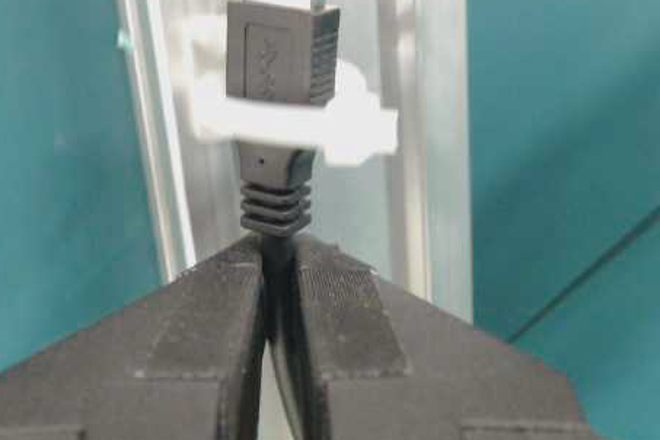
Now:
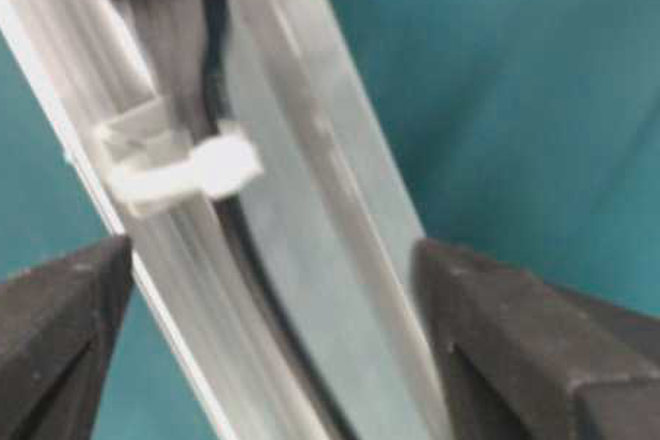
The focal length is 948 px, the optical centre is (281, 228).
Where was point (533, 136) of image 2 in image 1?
[582, 167]
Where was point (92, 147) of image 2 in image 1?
[178, 47]
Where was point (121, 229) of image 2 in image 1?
[174, 144]
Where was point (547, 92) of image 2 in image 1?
[610, 128]
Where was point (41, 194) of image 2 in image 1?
[82, 72]
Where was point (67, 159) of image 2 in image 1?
[122, 43]
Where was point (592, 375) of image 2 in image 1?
on the gripper
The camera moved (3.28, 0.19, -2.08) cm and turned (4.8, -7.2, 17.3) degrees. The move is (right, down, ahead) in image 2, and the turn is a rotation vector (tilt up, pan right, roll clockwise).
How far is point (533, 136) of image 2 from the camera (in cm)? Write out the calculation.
Same point in image 1: (582, 167)
Lens distortion: small
Without the rotation = (582, 167) rotated by (-4.8, 7.2, -17.3) degrees = (694, 136)
Parallax in x = 694 - 533 = 161 px
Pixels from centre = 694 - 281 = 413 px
Depth = (focal length × move right - pixels from centre × move ahead) / parallax = (948 × 3.28 - 413 × (-2.08)) / 161 = (3109.44 - (-859.04)) / 161 = 3968.48 / 161 = 24.6 cm
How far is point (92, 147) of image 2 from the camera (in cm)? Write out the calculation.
Same point in image 1: (178, 47)
Lens distortion: small
Without the rotation = (178, 47) rotated by (-4.8, 7.2, -17.3) degrees = (260, 149)
Parallax in x = 260 - 92 = 168 px
Pixels from centre = 260 - 281 = -21 px
Depth = (focal length × move right - pixels from centre × move ahead) / parallax = (948 × 3.28 - (-21) × (-2.08)) / 168 = (3109.44 - 43.68) / 168 = 3065.76 / 168 = 18.2 cm
